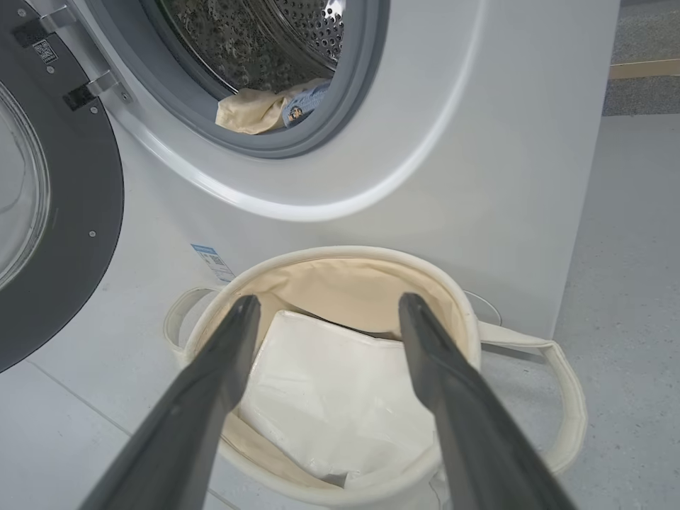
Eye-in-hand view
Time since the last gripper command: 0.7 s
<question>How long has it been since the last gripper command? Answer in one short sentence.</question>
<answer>It has been 0.7 s since the last gripper command.</answer>
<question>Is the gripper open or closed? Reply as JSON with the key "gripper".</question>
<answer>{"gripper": "open"}</answer>
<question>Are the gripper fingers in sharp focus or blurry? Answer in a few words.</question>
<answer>Somewhat blurry</answer>
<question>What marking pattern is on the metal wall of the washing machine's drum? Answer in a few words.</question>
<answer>Small round holes</answer>
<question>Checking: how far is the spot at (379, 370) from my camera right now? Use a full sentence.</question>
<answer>The spot at (379, 370) appears at a camera distance of 44 cm.</answer>
